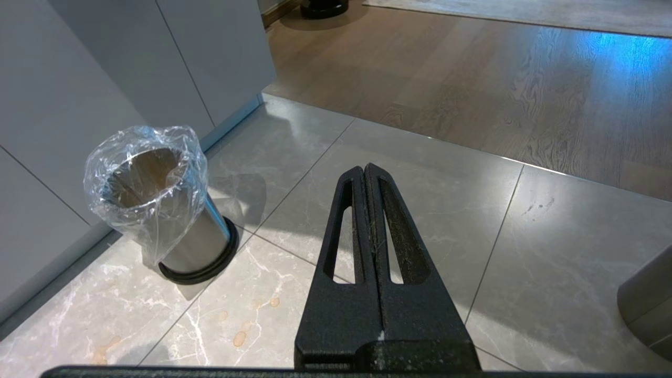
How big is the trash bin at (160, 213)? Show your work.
Physical size ≈ 40.5 cm
Endpoints: (125, 130), (190, 283)
Apparent size = √((190 − 125)² + (283 − 130)²) = 166 px
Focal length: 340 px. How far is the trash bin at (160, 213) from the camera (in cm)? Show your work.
Depth = focal length × physical size / apparent size = 340 × 40.5 / 166 = 83.0 cm
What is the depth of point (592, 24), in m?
1.487
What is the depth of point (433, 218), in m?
0.921
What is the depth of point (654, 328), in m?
0.641
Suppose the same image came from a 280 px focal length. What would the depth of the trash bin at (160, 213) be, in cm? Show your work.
Depth = focal length × physical size / apparent size = 280 × 40.5 / 166 = 68.3 cm
